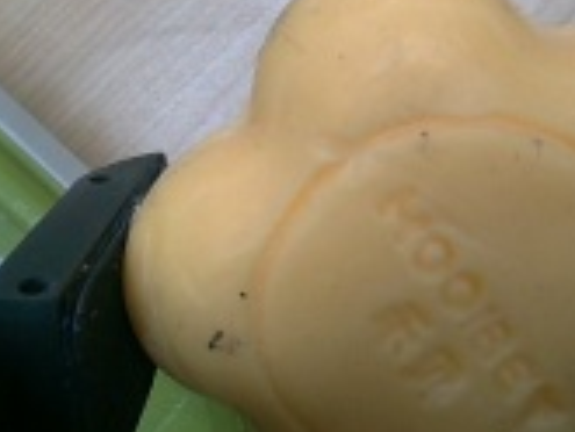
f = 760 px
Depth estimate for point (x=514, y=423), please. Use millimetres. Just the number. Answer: 64
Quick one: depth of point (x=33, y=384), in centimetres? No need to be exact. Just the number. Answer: 7
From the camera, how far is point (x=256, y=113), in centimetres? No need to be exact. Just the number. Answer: 7
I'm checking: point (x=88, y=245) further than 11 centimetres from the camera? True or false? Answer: False
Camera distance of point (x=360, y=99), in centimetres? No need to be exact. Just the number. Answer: 6
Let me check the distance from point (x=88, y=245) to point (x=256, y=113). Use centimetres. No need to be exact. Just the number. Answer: 2
